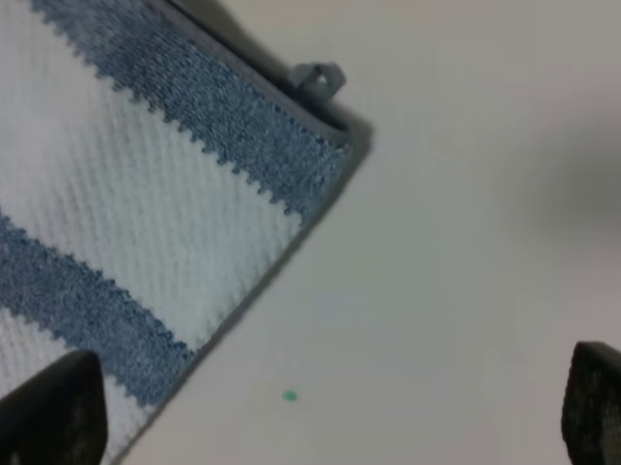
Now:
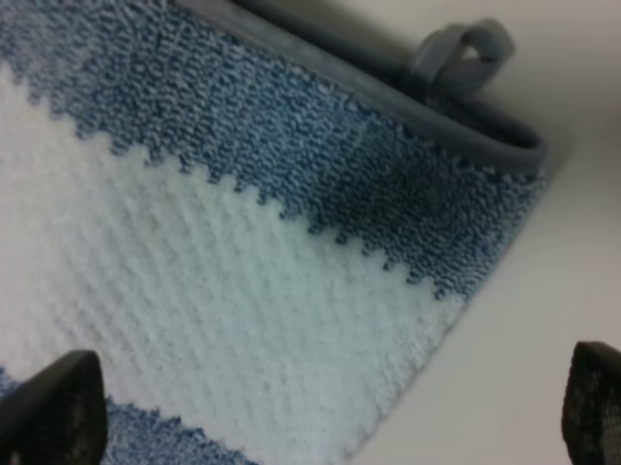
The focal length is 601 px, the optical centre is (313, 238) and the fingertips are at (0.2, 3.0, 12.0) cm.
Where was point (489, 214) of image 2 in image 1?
[317, 163]
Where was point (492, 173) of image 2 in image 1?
[318, 138]
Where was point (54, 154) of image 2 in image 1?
[80, 85]
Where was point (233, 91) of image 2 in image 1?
[187, 70]
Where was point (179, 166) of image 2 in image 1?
[148, 107]
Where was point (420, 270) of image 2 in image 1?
[278, 195]
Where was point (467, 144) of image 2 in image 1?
[307, 120]
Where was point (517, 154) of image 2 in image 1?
[333, 130]
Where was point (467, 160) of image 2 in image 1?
[306, 129]
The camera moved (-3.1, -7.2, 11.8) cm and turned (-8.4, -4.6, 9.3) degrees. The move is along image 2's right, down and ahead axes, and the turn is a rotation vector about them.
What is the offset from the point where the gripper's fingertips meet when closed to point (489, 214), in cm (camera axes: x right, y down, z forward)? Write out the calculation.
In image 1: (317, 163)
Lens distortion: small
With the camera's turn undone = (317, 163) rotated by (8.4, 4.6, -9.3) degrees = (346, 68)
Parallax in y = 68 − 214 = -146 px
Pixels from centre = 68 − 238 = -170 px
Depth = (focal length × move down − pixels from centre × move ahead) / parallax = (601 × (-7.2) − (-170) × 11.8) / (-146) = (-4327.2 − (-2006)) / (-146) = -2321.2 / (-146) = 15.9 cm
Right of the camera = (x − centre x) × depth / focal length = (489 − 313) × 15.9 / 601 = 4.7 cm
Down from the camera = (y − centre y) × depth / focal length = (214 − 238) × 15.9 / 601 = -0.6 cm
Offset = (right, down, depth) − fingertips = (4.7, -0.6, 15.9) − (0.2, 3.0, 12.0) = (4.5, -3.6, 3.9) cm
Between the fingers? no
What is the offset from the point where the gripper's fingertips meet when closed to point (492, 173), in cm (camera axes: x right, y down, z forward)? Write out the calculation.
In image 1: (318, 138)
Lens distortion: small
With the camera's turn undone = (318, 138) rotated by (8.4, 4.6, -9.3) degrees = (343, 41)
Parallax in x = 343 − 492 = -149 px
Pixels from centre = 343 − 313 = 30 px
Depth = (focal length × move right − pixels from centre × move ahead) / parallax = (601 × (-3.1) − 30 × 11.8) / (-149) = (-1863.1 − 354) / (-149) = -2217.1 / (-149) = 14.9 cm
Right of the camera = (x − centre x) × depth / focal length = (492 − 313) × 14.9 / 601 = 4.4 cm
Down from the camera = (y − centre y) × depth / focal length = (173 − 238) × 14.9 / 601 = -1.6 cm
Offset = (right, down, depth) − fingertips = (4.4, -1.6, 14.9) − (0.2, 3.0, 12.0) = (4.2, -4.6, 2.9) cm
Between the fingers? no
